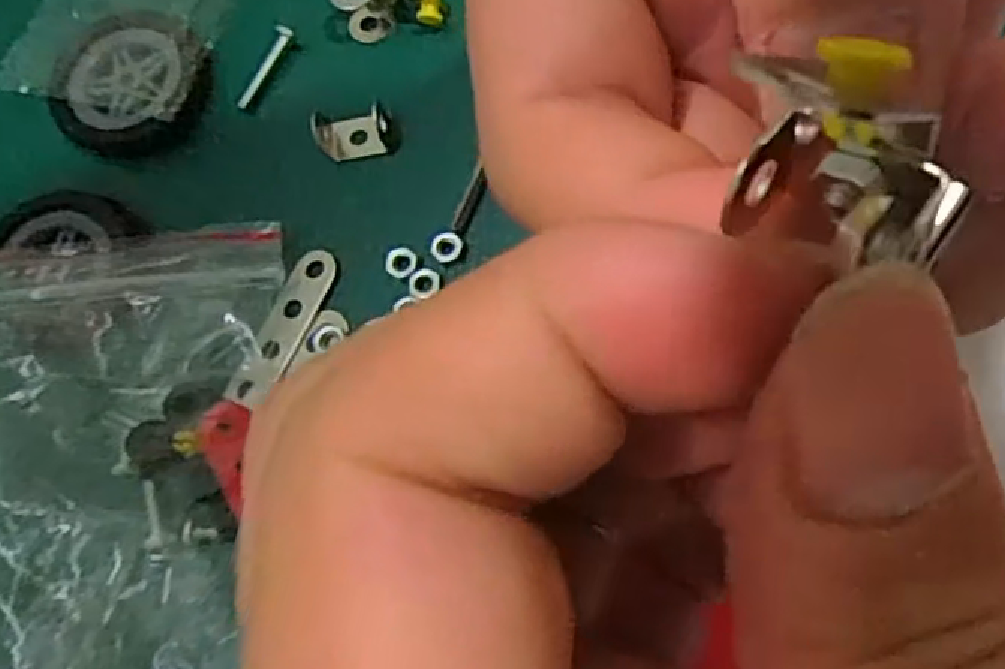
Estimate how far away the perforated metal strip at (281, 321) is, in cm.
19.6
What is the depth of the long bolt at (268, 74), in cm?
21.4
